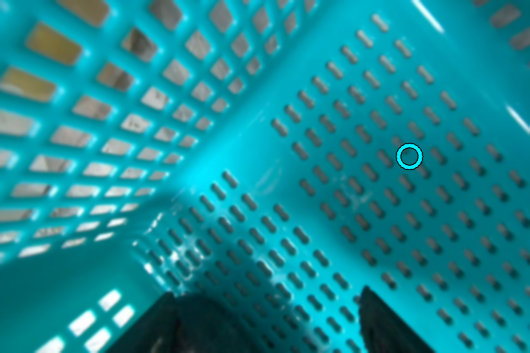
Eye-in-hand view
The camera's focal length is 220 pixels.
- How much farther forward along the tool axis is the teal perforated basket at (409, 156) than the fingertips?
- 0.041 metres
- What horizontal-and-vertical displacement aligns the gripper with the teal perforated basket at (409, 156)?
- Right: 0.072 metres / up: 0.046 metres
